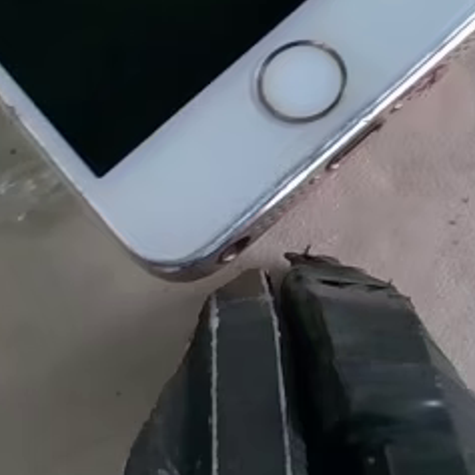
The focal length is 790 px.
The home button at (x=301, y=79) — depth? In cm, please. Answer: 9.2
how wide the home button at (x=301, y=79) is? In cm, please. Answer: 1.0
